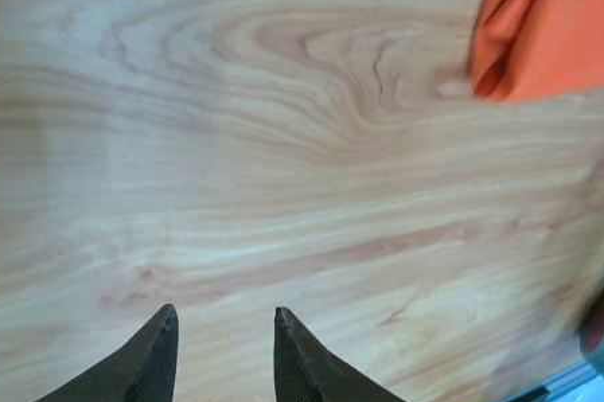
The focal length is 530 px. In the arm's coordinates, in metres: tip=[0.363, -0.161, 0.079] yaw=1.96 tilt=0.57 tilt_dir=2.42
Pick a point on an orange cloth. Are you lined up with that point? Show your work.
Orange cloth: at (564, 16)
Where the gripper would land: (134, 210)
Gap right in the image ≈ 0.218 m
Gap up in the image ≈ 0.050 m
Image right, in the arm's axes = (cos(yaw), sin(yaw)) = (cos(1.96), sin(1.96)) = (-0.379, 0.925)
Image up, in the arm's axes = (-sin(yaw), cos(yaw)) = (-0.925, -0.379)
Move = gap right × image right + gap up × image up = 0.218 × (-0.379, 0.925) + 0.050 × (-0.925, -0.379) = (-0.129, 0.183) m
Goal = tip + move = (0.363, -0.161) + (-0.129, 0.183) = (0.234, 0.022) m
Distance to move = √((-0.129)² + 0.183²) = 0.224 m
Lined up (within 0.02 m)? 0.224 ≥ 0.02, so no
